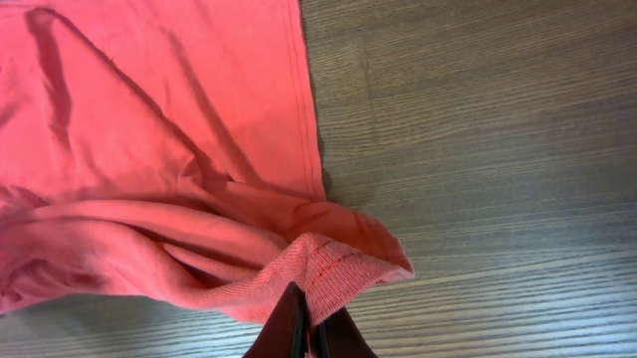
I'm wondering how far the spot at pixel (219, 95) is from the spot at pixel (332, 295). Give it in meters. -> 0.271 meters
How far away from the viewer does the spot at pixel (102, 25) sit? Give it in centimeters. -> 32.6 centimeters
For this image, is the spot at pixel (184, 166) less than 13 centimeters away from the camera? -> no
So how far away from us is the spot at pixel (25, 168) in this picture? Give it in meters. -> 0.351 meters
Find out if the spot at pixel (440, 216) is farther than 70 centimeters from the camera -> no
